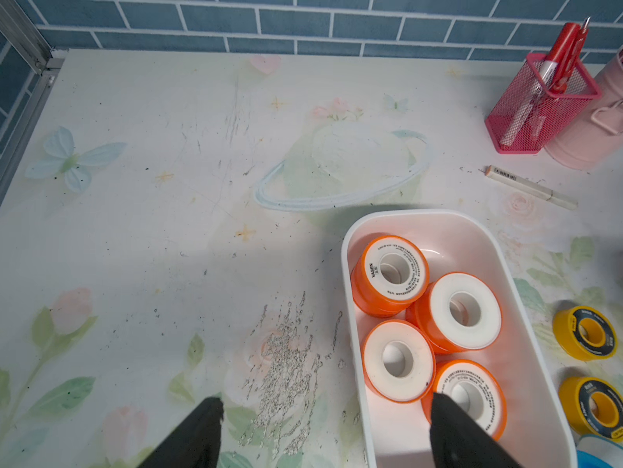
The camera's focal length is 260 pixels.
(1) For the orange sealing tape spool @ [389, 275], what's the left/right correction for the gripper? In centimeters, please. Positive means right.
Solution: 7.0
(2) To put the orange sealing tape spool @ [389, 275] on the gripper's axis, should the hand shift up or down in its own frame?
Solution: down
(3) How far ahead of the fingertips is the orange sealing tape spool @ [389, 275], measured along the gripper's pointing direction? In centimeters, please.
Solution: 17.7
